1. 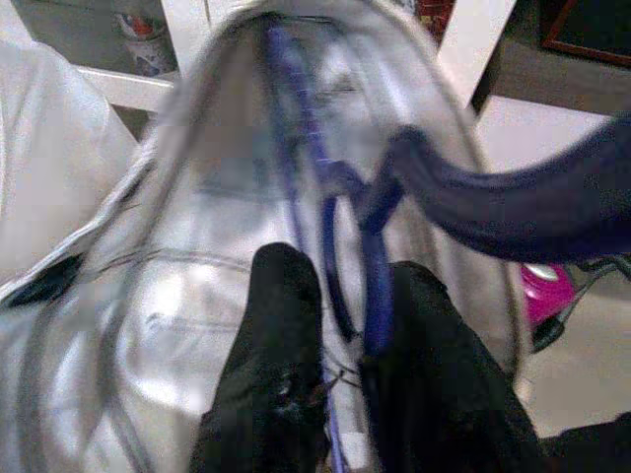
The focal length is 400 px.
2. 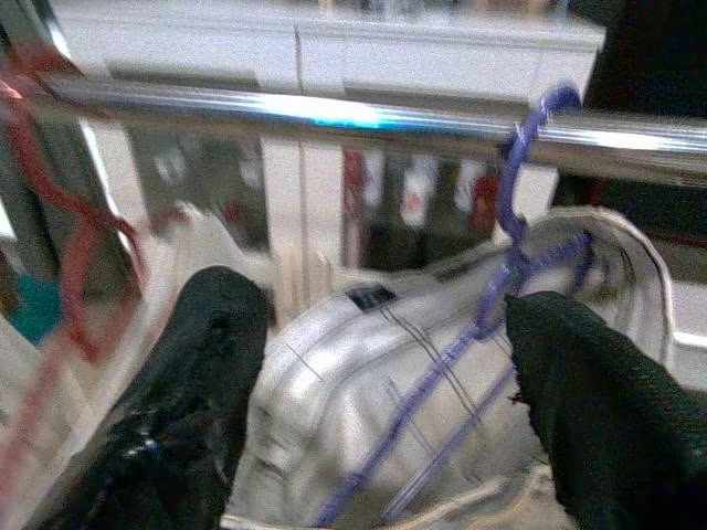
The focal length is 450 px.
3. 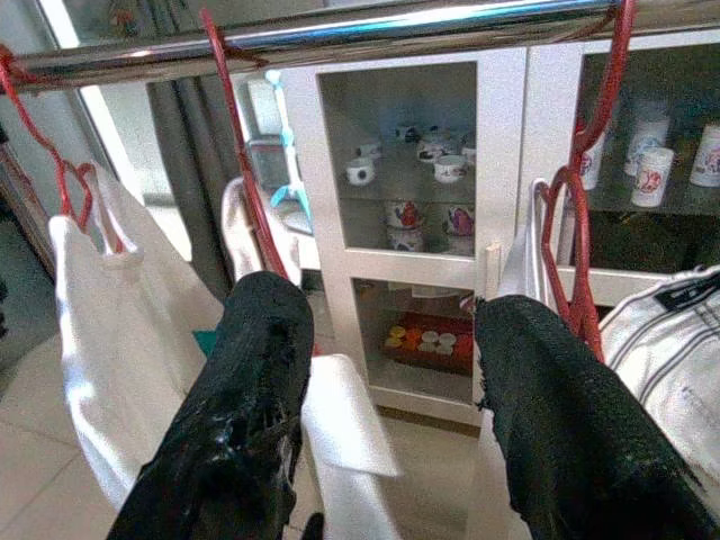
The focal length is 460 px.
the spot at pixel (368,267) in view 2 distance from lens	0.821 meters
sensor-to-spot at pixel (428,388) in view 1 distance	0.062 meters
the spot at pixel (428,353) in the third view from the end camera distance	0.064 meters
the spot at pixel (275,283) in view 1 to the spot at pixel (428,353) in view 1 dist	0.029 meters
